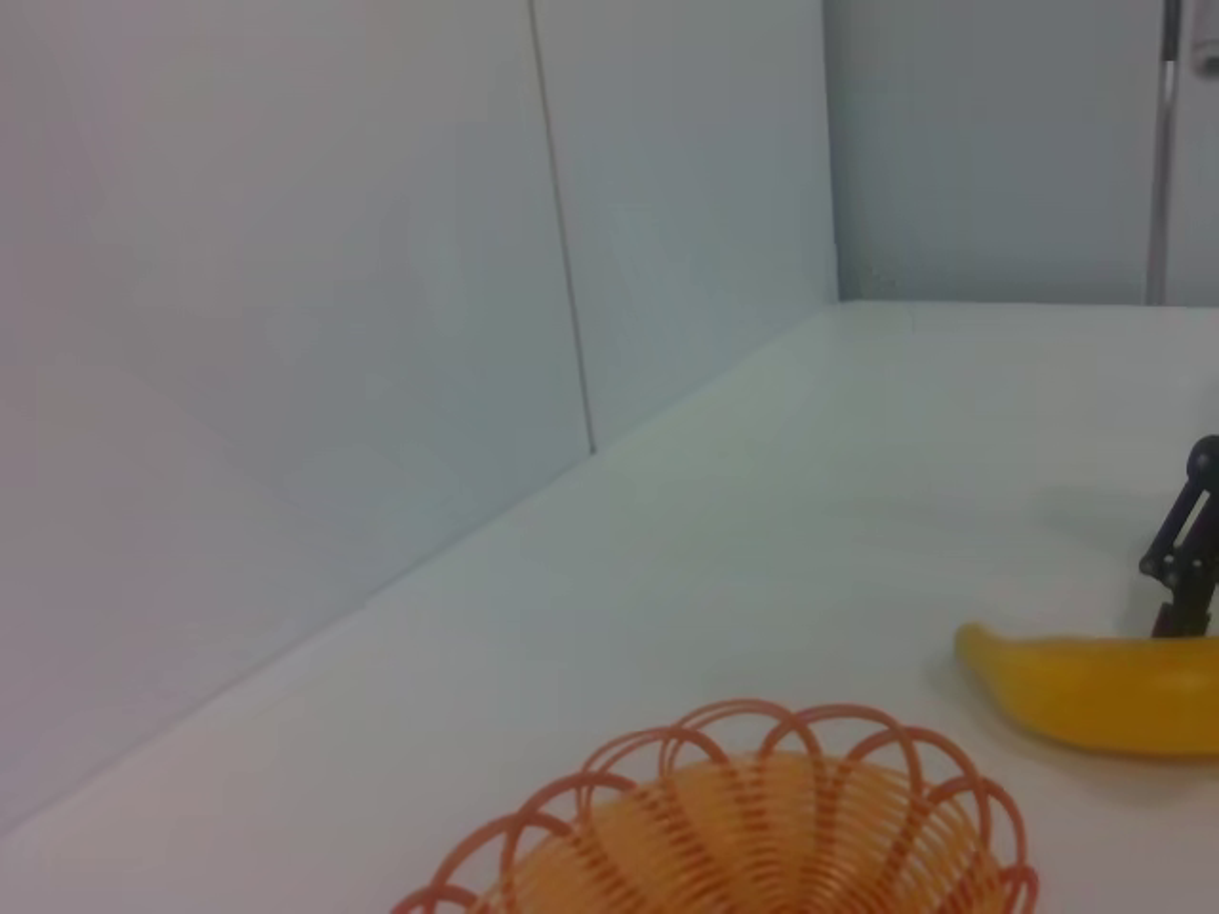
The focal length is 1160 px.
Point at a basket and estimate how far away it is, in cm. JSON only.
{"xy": [772, 827], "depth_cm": 33.2}
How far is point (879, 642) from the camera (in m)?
0.464
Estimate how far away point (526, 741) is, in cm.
43.4
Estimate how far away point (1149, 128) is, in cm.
79.5
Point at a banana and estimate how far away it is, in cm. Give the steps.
Pixel: (1132, 695)
Opposite edges: (1084, 748), (1090, 641)
Size in the image = √((1090 - 1084)² + (748 - 641)²) = 107 px
Physical size ≈ 3.6 cm
Distance = focal length · physical size / size in the image = 1160 · 3.6 / 107 = 39.0 cm
